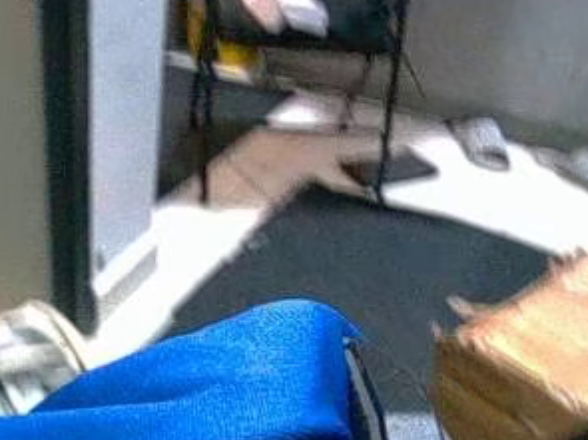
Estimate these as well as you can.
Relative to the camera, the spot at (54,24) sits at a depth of 41.4 inches.
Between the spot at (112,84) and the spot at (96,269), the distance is 12.1 inches.
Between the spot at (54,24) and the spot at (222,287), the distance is 24.5 inches.
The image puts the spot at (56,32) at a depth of 41.7 inches.
